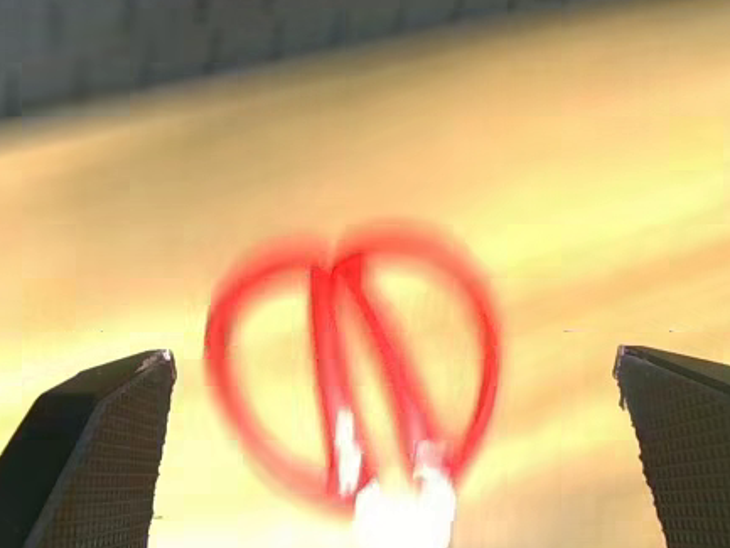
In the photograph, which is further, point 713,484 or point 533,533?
point 533,533

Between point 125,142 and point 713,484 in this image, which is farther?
point 125,142

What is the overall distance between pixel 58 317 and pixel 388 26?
0.158m

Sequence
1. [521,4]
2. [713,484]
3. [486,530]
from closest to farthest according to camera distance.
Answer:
1. [713,484]
2. [486,530]
3. [521,4]

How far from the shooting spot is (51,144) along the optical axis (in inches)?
9.14

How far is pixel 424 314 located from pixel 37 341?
119mm

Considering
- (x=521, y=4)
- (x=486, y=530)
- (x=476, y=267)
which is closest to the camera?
(x=486, y=530)

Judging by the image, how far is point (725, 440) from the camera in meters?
0.077

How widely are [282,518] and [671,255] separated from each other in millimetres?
151

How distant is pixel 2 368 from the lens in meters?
0.196

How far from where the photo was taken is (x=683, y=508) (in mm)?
85

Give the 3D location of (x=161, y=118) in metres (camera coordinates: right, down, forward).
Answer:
(-0.073, -0.055, 0.238)

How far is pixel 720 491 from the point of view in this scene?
0.078m

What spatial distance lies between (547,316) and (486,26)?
12.4 cm

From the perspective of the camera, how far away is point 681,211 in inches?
9.10

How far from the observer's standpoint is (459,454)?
0.188m

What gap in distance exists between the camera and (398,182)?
230 millimetres

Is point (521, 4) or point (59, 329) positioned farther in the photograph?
point (521, 4)

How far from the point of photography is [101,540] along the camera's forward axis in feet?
0.231

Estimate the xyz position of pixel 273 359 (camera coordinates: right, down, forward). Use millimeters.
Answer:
(-27, 26, 199)

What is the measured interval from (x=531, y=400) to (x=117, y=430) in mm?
143

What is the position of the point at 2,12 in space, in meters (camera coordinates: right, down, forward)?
(-0.113, -0.082, 0.207)

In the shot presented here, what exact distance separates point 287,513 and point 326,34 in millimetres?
171
